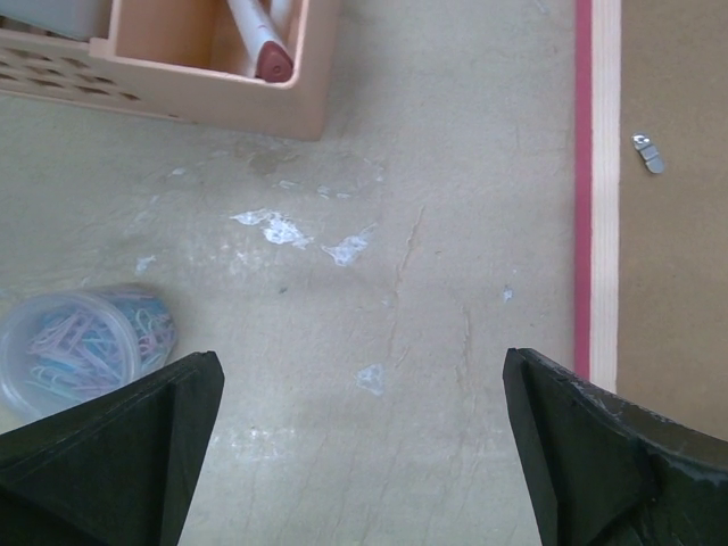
From the viewpoint of this photo, the point at x=14, y=43 is 17.4 cm away.
From where the picture was taken, the point at x=332, y=354 is about 26.0 cm away.
The point at x=561, y=127 has a depth from the camera of 25.2 cm.
